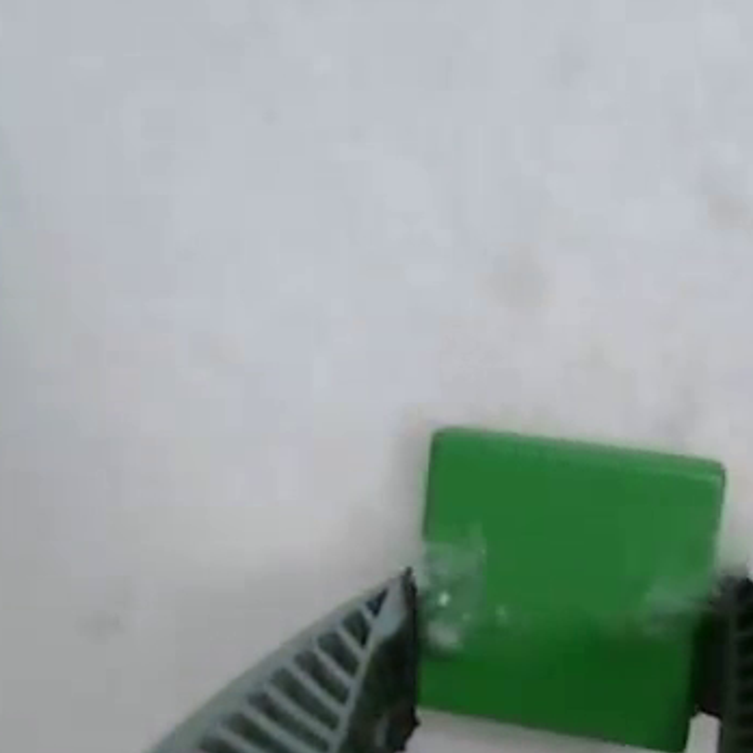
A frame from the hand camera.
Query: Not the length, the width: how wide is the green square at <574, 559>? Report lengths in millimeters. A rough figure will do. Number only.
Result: 34
